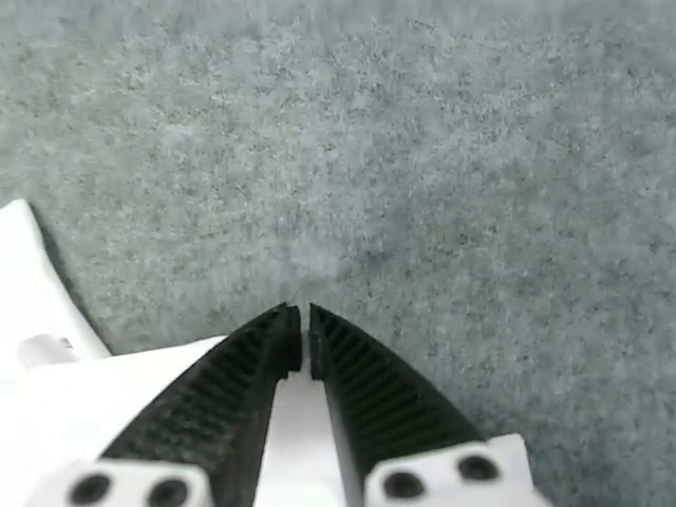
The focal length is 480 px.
Along the camera's viewing axis, the point at (x=268, y=90) is 18 cm out.
Along the camera's viewing axis, the point at (x=362, y=237) is 17 cm out.
Along the camera's viewing axis, the point at (x=191, y=390) is 10 cm out.
Along the camera's viewing axis, the point at (x=602, y=479) is 16 cm out.
Along the camera's viewing axis, the point at (x=592, y=48) is 18 cm out.
Along the camera's viewing axis, the point at (x=200, y=99) is 18 cm out.
